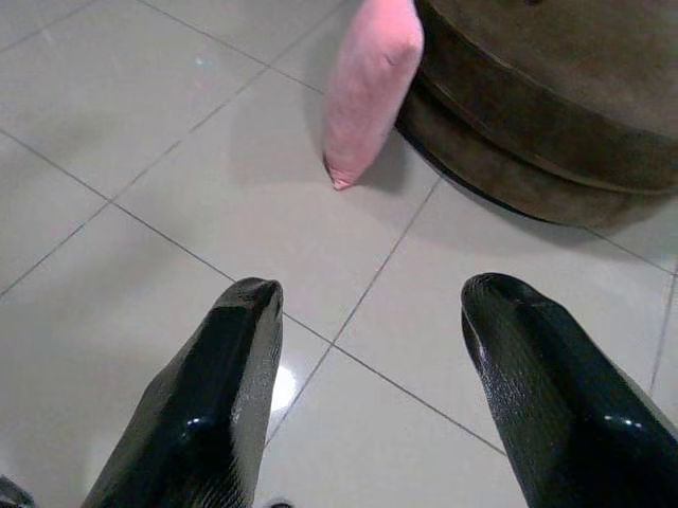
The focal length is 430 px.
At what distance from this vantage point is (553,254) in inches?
36.71

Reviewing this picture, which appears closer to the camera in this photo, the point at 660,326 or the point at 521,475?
the point at 521,475

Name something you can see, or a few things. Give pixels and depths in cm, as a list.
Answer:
- pink pillow (370, 86): 76.5 cm

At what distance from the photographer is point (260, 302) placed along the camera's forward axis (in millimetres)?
81

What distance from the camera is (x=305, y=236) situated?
0.902 meters

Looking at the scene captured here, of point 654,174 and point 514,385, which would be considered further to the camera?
point 654,174

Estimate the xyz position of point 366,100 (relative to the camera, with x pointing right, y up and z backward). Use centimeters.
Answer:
(5.1, 27.6, -79.1)

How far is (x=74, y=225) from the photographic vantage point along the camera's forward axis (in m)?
0.867

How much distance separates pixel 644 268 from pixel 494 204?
0.348m

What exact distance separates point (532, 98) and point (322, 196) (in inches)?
17.75

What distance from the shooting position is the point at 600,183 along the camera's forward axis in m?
0.807

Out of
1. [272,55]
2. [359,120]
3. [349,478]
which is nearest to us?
[349,478]

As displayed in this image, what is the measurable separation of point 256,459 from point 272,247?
81.3cm

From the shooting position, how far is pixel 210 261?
2.806 ft

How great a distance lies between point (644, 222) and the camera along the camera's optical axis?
1008 millimetres

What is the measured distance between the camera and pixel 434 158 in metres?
1.040

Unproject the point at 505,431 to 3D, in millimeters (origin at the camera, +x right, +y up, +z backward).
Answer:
(32, -35, -83)

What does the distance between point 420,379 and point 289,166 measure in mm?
540
